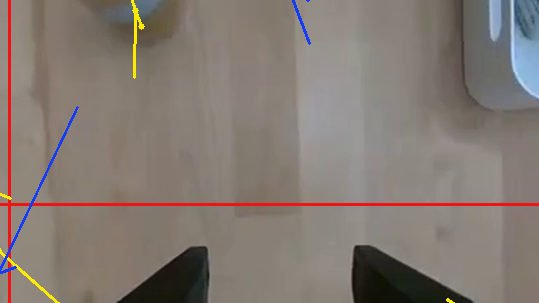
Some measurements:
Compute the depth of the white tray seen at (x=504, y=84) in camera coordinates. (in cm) Approximately 27.2 cm
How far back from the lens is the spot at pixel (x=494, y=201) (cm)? Approximately 32.8 cm
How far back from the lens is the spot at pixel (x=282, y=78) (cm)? Approximately 33.5 cm
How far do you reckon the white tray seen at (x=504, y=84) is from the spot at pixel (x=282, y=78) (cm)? Approximately 14.0 cm
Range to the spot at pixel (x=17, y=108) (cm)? Approximately 33.9 cm
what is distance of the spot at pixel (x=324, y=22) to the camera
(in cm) Approximately 33.6 cm
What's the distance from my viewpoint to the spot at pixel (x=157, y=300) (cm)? Approximately 7.2 cm
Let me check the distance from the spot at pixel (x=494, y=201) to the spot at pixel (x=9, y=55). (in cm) Approximately 37.2 cm
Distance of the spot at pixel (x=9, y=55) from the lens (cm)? Approximately 34.1 cm
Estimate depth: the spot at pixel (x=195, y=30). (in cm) Approximately 33.9 cm
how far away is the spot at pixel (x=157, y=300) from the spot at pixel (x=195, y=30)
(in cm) Approximately 29.1 cm
